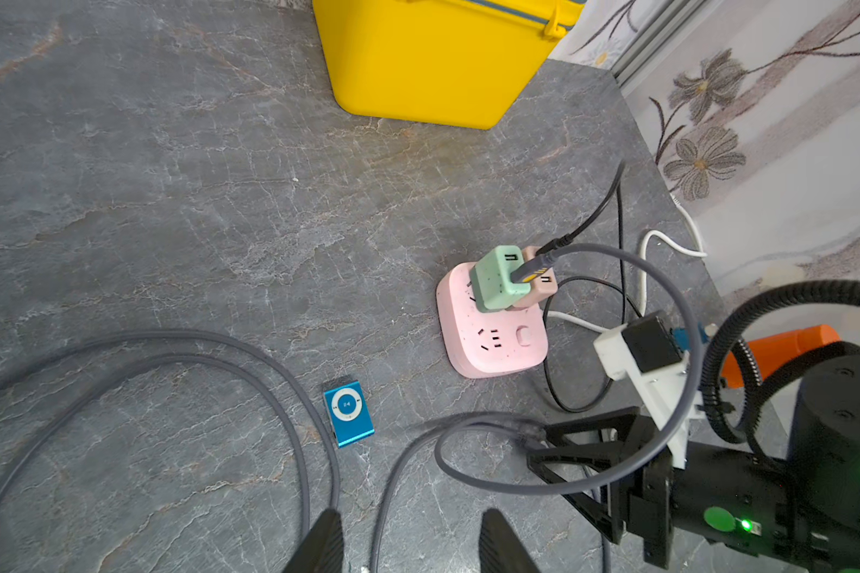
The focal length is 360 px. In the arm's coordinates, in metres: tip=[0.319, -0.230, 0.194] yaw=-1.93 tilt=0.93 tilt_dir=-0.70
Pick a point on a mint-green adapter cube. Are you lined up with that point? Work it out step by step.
Mint-green adapter cube: pixel (497, 279)
Spot straight below the gripper: (297, 499)
Gap right in the image: about 0.130 m
Gap up in the image: about 0.151 m
Image right, in the arm's axes = (cos(yaw), sin(yaw)) = (cos(-1.93), sin(-1.93)) = (-0.352, -0.936)
Image up, in the arm's axes = (-sin(yaw), cos(yaw)) = (0.936, -0.352)
Move = gap right * image right + gap up * image up = 0.130 * (-0.352, -0.936) + 0.151 * (0.936, -0.352) = (0.096, -0.175) m
New position = tip + move = (0.319, -0.230) + (0.096, -0.175) = (0.415, -0.405) m
Distance to move = sqrt(0.096^2 + (-0.175)^2) = 0.200 m
Lined up (within 0.02 m)? 0.200 >= 0.02, so no
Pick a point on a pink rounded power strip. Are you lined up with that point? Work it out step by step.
Pink rounded power strip: pixel (492, 333)
Spot straight below the gripper: (297, 499)
Gap right in the image: about 0.150 m
Gap up in the image: about 0.124 m
Image right, in the arm's axes = (cos(yaw), sin(yaw)) = (cos(-1.93), sin(-1.93)) = (-0.352, -0.936)
Image up, in the arm's axes = (-sin(yaw), cos(yaw)) = (0.936, -0.352)
Move = gap right * image right + gap up * image up = 0.150 * (-0.352, -0.936) + 0.124 * (0.936, -0.352) = (0.063, -0.184) m
New position = tip + move = (0.319, -0.230) + (0.063, -0.184) = (0.382, -0.414) m
Distance to move = sqrt(0.063^2 + (-0.184)^2) = 0.194 m
Lined up (within 0.02 m)? 0.194 >= 0.02, so no
